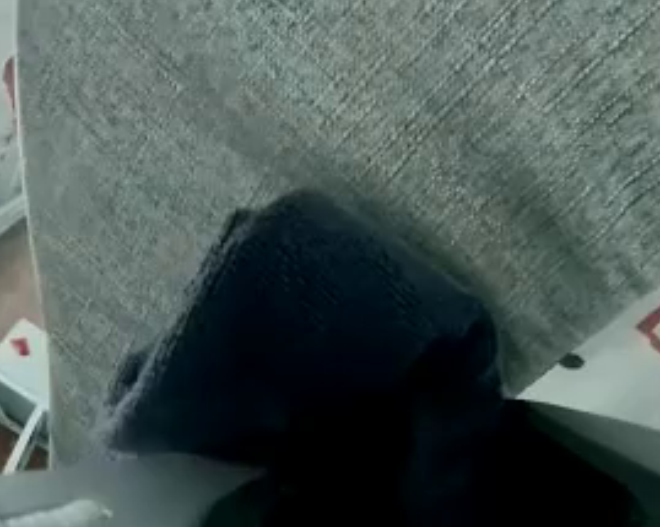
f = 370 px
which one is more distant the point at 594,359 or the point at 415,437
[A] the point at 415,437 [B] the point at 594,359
[B] the point at 594,359
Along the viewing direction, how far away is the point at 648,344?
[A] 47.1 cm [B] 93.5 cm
[A] 47.1 cm
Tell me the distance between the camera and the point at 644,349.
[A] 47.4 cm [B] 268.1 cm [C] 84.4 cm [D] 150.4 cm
[A] 47.4 cm
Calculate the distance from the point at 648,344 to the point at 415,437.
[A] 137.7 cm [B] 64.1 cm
[B] 64.1 cm
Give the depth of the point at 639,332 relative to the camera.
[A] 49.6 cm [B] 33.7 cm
[A] 49.6 cm
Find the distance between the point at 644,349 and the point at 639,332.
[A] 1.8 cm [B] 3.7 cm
[B] 3.7 cm
